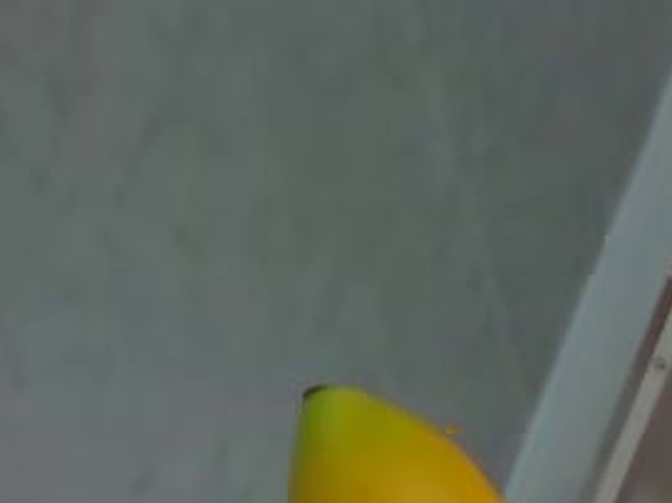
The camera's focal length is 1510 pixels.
greater camera distance (the surface at column 623, row 494, the surface at column 182, row 125) ... surface at column 623, row 494
deeper of the surface at column 665, row 333 and the surface at column 35, row 21 ... surface at column 665, row 333
estimated 3D distance, the surface at column 219, row 437 to the surface at column 182, row 125 (centimeters) ... 15.2
the surface at column 529, row 43 minus the surface at column 236, row 21 depth (centimeters) ... 10.1
the surface at column 219, row 437 observed depth (centimeters) ... 65.7
dist the surface at column 623, row 494 to the surface at column 529, row 43 (centimeters) ... 120.0
dist the surface at column 665, row 333 to the surface at column 236, row 21 (centimeters) ... 122.5
